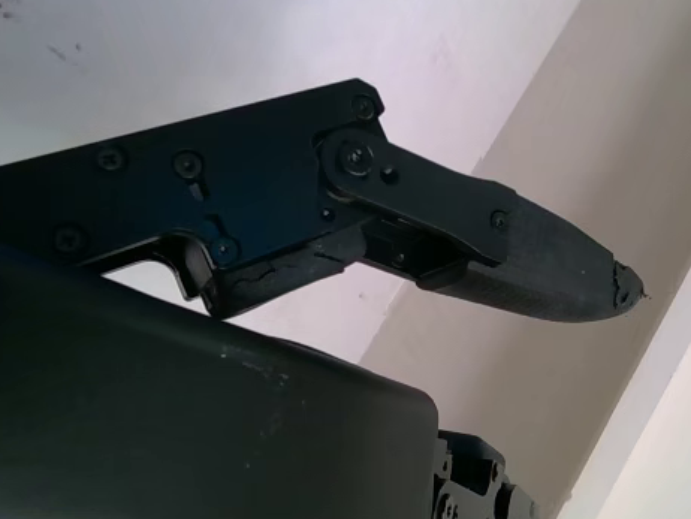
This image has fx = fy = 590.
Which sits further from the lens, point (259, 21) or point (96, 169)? Point (259, 21)
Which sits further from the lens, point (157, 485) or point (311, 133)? Point (311, 133)
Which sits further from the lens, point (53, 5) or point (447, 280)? Point (53, 5)
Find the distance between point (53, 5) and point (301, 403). 161 mm
